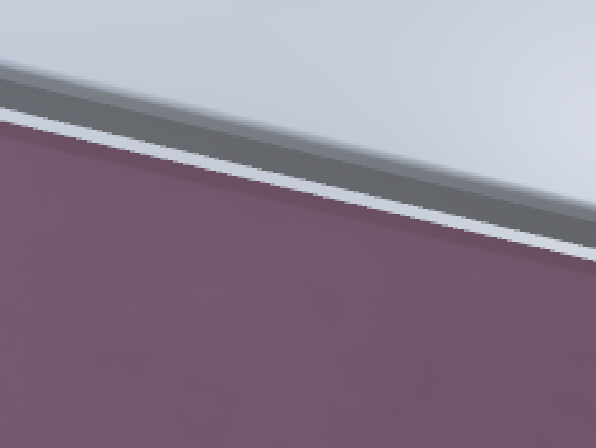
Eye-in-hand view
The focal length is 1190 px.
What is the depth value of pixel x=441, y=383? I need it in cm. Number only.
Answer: 46.5
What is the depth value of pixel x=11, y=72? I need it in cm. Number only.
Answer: 42.3
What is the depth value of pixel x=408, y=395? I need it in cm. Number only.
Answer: 46.9
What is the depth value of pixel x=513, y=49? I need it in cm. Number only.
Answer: 40.6
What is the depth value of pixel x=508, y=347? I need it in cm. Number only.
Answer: 45.7
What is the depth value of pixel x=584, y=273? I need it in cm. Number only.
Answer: 44.1
